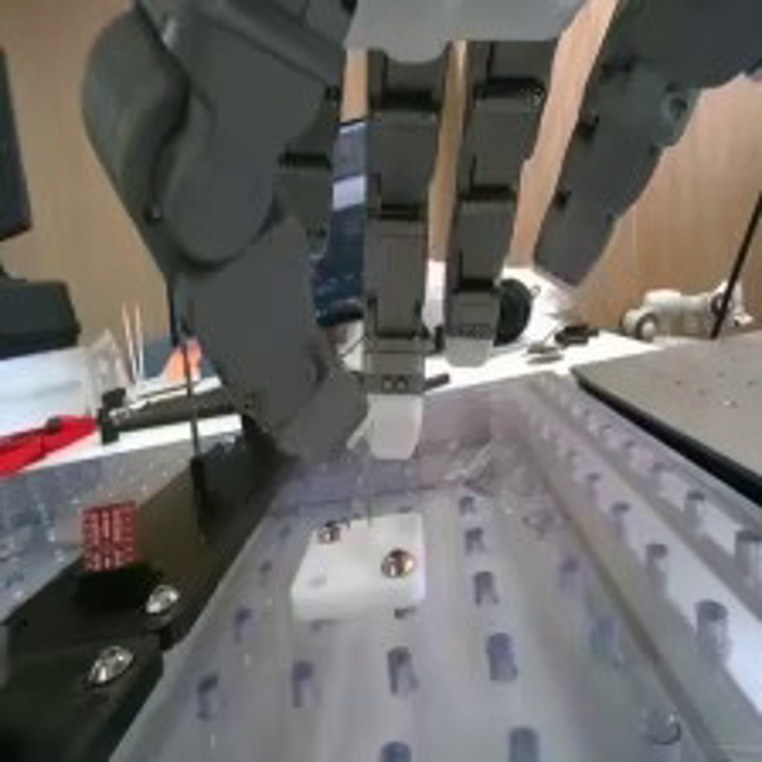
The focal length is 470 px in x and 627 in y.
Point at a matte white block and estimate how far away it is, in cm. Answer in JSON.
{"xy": [348, 590], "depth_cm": 13.2}
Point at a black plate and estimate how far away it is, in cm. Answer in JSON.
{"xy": [59, 682], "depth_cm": 11.6}
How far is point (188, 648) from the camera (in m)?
0.133
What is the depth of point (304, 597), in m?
0.133
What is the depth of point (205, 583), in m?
0.153
